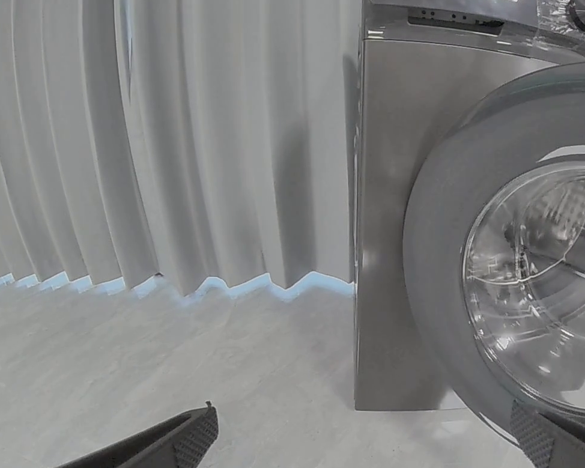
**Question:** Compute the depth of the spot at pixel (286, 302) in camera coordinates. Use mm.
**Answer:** 1069

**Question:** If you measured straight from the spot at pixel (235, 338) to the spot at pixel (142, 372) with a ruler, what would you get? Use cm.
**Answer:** 29

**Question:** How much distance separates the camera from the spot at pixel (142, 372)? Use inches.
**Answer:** 32

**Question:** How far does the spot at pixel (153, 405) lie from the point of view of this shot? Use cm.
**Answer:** 72

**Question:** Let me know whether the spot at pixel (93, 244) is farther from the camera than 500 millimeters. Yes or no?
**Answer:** yes

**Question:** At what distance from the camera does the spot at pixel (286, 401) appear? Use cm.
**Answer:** 70

